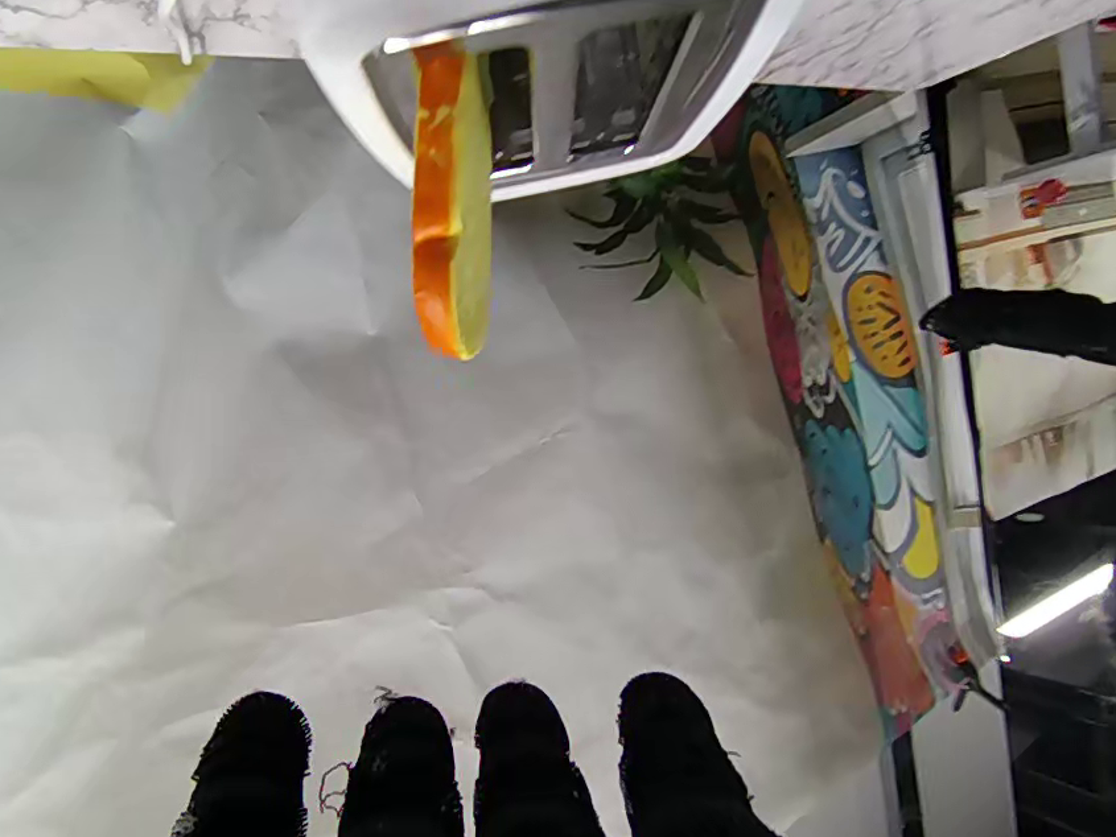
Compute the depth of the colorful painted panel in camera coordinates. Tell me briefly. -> Roughly 1.226 m.
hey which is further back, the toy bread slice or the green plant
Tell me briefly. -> The green plant, by depth.
